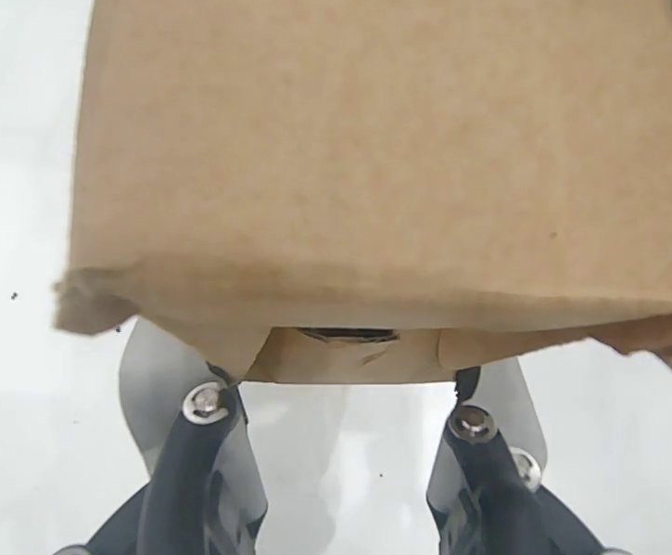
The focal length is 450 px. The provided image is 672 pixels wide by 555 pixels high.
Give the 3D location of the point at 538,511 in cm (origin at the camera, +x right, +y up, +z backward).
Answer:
(3.5, -4.1, -7.3)

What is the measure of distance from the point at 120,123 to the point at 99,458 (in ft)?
0.510

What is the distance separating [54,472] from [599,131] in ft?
0.622

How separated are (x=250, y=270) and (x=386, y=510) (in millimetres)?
159

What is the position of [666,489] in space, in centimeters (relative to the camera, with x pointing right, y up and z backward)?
(15.6, -9.9, -19.1)

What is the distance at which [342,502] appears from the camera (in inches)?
6.54

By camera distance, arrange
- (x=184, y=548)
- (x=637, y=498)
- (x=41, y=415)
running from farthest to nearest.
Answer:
(x=637, y=498), (x=41, y=415), (x=184, y=548)

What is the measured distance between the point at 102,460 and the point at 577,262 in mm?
175

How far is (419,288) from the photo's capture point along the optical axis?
0.136 feet

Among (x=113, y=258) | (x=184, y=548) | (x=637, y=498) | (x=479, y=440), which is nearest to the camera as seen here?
(x=113, y=258)

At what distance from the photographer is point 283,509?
0.161 m

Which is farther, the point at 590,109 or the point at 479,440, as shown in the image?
the point at 479,440

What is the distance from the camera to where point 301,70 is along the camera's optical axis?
0.049m

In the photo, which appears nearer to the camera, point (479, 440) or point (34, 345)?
point (479, 440)

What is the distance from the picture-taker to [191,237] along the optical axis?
41mm

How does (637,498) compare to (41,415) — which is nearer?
(41,415)

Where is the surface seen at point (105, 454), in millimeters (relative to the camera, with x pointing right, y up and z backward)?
(-86, -66, -160)

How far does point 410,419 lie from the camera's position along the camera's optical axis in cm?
18.7

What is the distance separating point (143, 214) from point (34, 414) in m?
0.165

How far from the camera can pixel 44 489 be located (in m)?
0.151

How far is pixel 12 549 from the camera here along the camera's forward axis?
140 millimetres

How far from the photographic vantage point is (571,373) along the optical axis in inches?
8.35

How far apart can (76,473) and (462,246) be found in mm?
172
